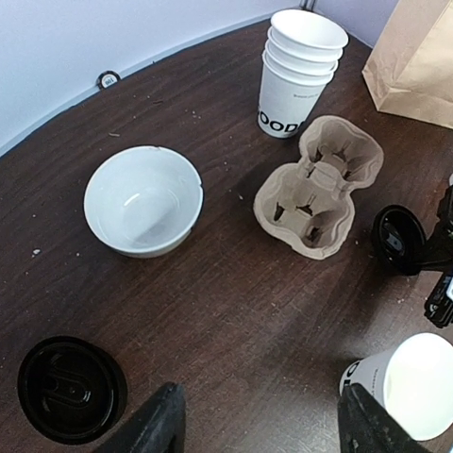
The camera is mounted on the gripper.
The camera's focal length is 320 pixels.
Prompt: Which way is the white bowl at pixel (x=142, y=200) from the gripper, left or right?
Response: Relative to my fingers, the white bowl at pixel (x=142, y=200) is on my left.

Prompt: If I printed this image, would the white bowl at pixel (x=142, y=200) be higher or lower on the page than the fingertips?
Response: In the image, the white bowl at pixel (x=142, y=200) appears higher than the fingertips.

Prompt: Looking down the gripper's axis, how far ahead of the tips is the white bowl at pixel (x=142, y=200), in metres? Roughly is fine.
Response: The approach-axis offset between the TCP and the white bowl at pixel (x=142, y=200) is 0.25 m.

